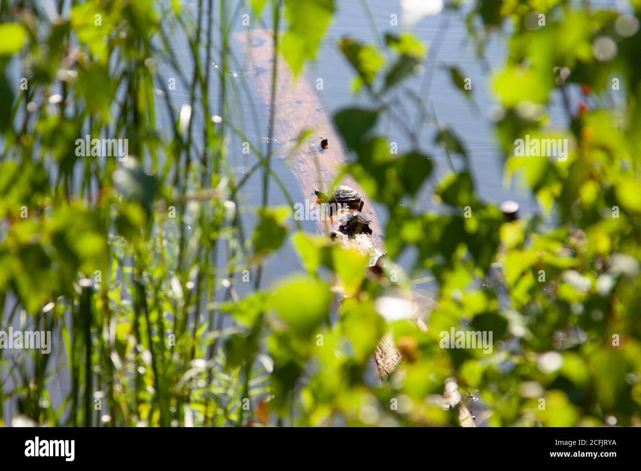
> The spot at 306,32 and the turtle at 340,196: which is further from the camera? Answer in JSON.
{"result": "turtle at 340,196"}
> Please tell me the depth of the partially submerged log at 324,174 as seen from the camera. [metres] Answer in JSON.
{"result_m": 4.49}
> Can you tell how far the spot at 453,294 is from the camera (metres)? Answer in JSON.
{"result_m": 2.04}
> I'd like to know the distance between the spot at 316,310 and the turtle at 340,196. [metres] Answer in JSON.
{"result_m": 2.42}
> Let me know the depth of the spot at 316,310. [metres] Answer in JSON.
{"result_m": 1.76}
